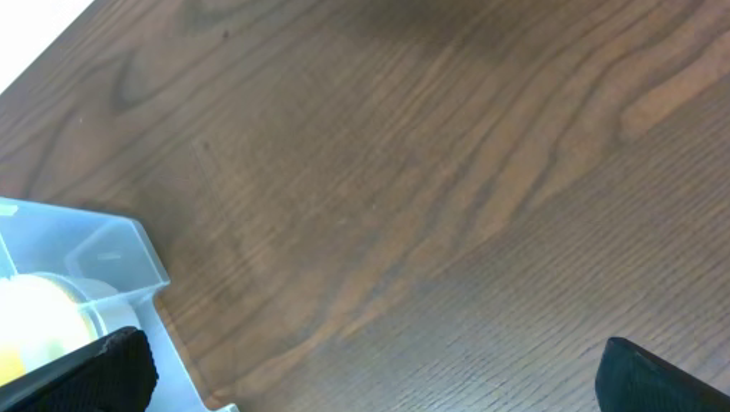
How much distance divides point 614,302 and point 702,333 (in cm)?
4.8

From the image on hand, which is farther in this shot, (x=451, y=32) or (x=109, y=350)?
(x=451, y=32)

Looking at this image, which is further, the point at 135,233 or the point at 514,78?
the point at 135,233

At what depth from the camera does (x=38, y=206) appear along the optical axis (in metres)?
0.304

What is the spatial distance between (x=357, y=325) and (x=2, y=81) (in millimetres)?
389

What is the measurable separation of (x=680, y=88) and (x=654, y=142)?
0.035 m

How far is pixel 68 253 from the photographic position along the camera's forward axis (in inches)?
12.57

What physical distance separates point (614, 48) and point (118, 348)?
0.984 feet

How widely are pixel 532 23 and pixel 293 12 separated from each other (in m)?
0.168

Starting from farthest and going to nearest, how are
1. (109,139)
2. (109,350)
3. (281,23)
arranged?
(109,139), (281,23), (109,350)

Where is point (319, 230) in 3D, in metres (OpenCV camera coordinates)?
(-0.032, 0.017, 0.326)

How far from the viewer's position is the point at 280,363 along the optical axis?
331 mm

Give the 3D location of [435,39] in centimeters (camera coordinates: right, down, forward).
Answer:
(4.7, -11.1, 30.8)

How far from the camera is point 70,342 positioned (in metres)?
0.291

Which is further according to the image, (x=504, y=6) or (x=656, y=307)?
(x=504, y=6)

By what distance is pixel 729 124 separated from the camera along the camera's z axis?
25.9cm

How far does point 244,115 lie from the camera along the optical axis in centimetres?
34.6

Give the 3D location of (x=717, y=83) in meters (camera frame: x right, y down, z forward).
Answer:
(0.202, -0.070, 0.262)

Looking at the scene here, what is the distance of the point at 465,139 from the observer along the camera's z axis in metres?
0.300

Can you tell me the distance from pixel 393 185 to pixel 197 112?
0.166 m

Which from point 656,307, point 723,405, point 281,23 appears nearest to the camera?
point 723,405

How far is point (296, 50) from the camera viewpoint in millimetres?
337

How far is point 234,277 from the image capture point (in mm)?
343
